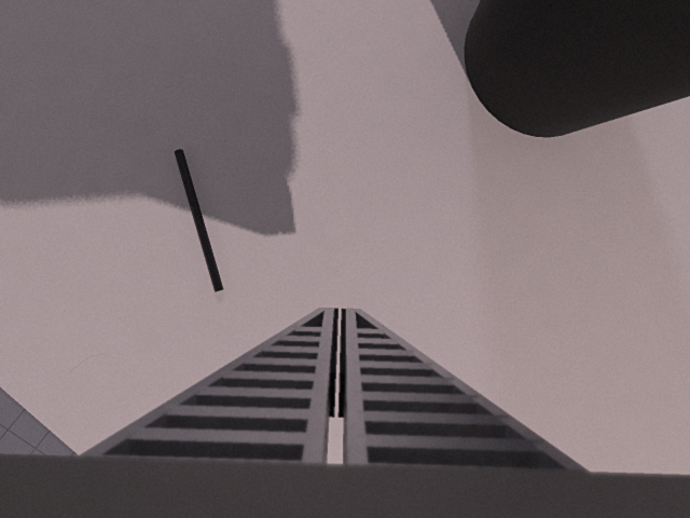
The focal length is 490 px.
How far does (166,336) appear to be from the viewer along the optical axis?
16.4 cm

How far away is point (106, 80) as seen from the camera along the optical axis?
168 millimetres

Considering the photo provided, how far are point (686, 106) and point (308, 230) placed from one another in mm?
166

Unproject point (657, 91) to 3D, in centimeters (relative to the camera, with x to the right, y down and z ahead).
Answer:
(8.2, -4.4, 13.0)

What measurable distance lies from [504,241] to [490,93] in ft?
0.178

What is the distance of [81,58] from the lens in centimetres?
16.7

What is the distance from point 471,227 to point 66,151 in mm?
143

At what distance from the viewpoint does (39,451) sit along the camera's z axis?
156 mm

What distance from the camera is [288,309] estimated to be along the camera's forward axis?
17.1 cm

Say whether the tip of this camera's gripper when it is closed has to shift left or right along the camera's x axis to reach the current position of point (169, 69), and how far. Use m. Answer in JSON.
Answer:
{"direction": "left", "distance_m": 0.059}

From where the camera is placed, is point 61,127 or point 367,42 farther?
point 367,42

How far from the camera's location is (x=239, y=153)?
0.173m

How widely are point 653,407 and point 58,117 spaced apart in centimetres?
23.9

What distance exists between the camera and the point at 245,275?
0.170m

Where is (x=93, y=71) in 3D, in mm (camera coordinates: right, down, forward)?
(-85, -63, 167)

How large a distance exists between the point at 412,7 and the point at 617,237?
0.120 meters

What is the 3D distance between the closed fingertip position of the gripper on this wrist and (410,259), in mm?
57

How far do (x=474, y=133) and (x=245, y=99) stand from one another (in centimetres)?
8.6

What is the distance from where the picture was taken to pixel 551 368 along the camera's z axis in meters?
0.185

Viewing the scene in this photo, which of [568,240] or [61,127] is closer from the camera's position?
[61,127]

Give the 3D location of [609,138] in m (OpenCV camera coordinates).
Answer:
(0.106, -0.048, 0.197)

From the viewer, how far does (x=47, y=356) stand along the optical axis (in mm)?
157

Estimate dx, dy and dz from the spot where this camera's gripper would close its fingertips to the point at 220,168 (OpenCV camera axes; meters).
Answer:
(-0.042, -0.049, 0.039)
